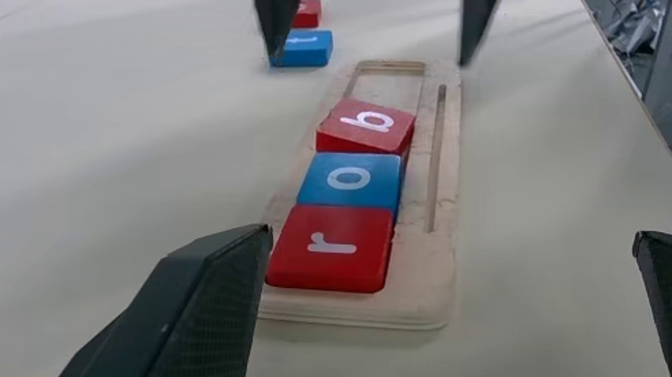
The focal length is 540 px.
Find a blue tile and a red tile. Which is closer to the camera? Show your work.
Blue tile: pixel (339, 179), depth ≈ 16.4 cm
Red tile: pixel (332, 247), depth ≈ 13.9 cm
Depths: 13.9 < 16.4
Answer: red tile
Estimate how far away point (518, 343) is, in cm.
12.9
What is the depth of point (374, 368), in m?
0.124
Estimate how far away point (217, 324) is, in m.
0.074
